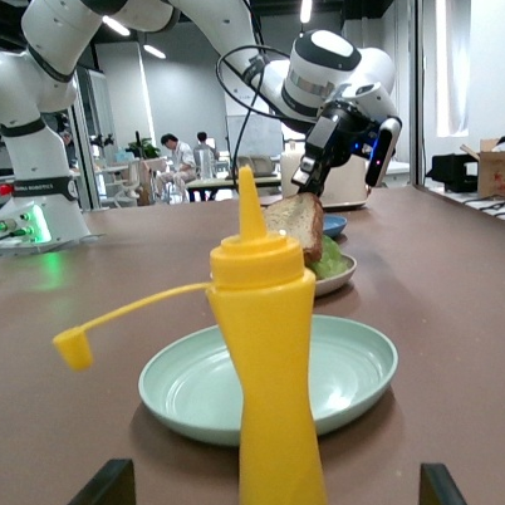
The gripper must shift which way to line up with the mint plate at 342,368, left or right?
Going by the photo, right.

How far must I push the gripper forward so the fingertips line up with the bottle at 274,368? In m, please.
That'd be 0.028 meters.

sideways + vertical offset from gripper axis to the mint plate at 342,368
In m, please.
Shift 0.037 meters right and 0.028 meters down.

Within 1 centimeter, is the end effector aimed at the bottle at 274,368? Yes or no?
No.

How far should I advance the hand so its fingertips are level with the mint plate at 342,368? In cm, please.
Approximately 23.3 centimeters.

